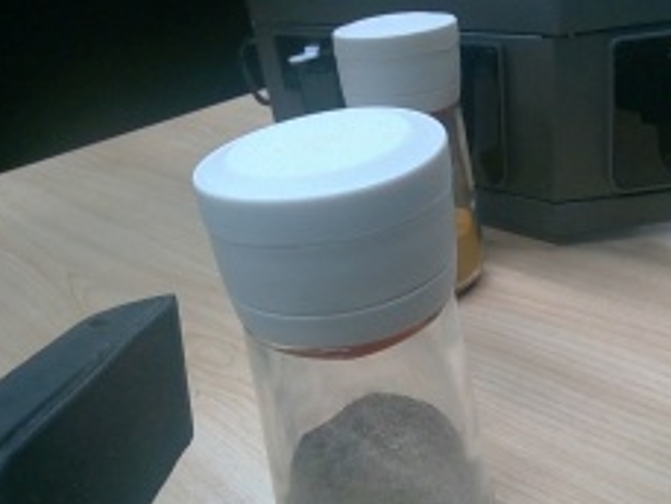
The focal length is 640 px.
<question>I want to know how far the point at (x=312, y=109) is from the camera.
(A) 90.3 cm
(B) 45.9 cm</question>
<answer>(B) 45.9 cm</answer>
<question>Depth to the point at (x=104, y=347), please.
(A) 8.0 cm
(B) 15.9 cm
(C) 4.0 cm
(D) 2.0 cm</question>
<answer>(A) 8.0 cm</answer>
<question>Can you tell how far the pepper jar seen at (x=350, y=361) is from the camera?
(A) 29.2 cm
(B) 15.2 cm
(C) 55.8 cm
(D) 107.0 cm</question>
<answer>(B) 15.2 cm</answer>
<question>Estimate depth: the point at (x=555, y=394).
(A) 12.1 cm
(B) 26.6 cm</question>
<answer>(B) 26.6 cm</answer>
<question>What's the z-distance of the point at (x=276, y=215) from the camera?
(A) 13.3 cm
(B) 6.9 cm</question>
<answer>(A) 13.3 cm</answer>
